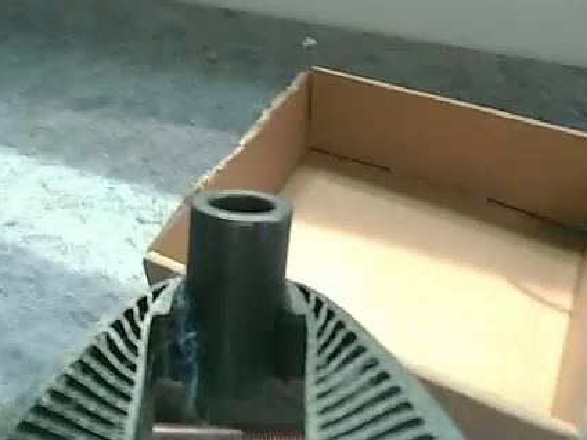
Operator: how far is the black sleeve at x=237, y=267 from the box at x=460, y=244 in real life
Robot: roughly 21.7 centimetres
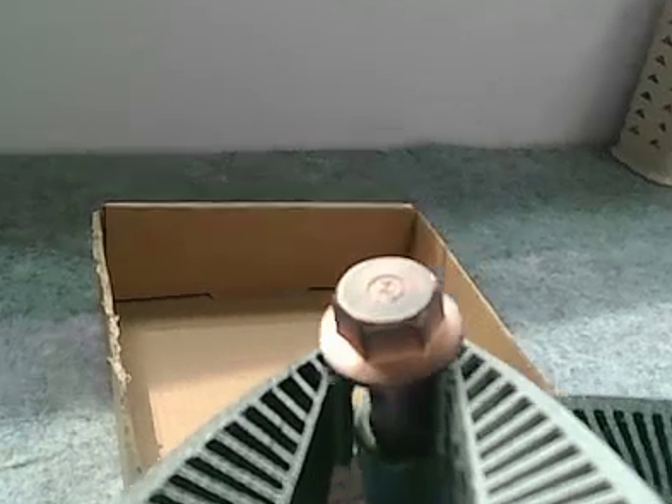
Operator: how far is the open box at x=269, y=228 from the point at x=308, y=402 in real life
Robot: roughly 26.2 centimetres
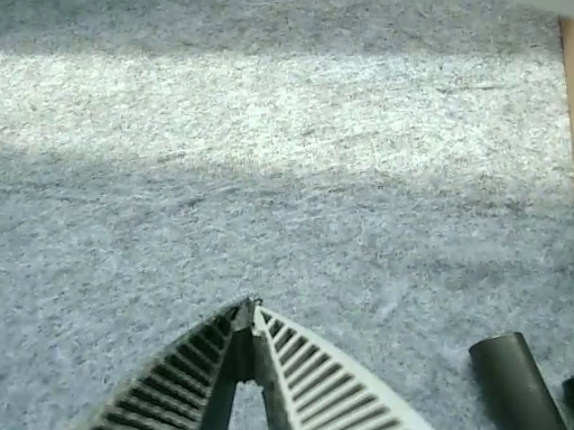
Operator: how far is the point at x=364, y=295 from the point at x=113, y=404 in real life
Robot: roughly 11.4 centimetres
